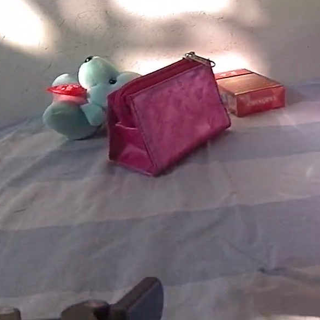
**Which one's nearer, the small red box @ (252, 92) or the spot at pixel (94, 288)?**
the spot at pixel (94, 288)

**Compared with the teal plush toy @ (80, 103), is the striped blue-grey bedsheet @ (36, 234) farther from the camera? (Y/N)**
N

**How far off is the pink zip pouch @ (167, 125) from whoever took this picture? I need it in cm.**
30.8 centimeters

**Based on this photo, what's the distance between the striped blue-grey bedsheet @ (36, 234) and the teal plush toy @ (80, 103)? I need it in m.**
0.146 meters

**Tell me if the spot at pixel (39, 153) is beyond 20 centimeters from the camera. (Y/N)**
Y

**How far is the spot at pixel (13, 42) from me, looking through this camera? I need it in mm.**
454 millimeters

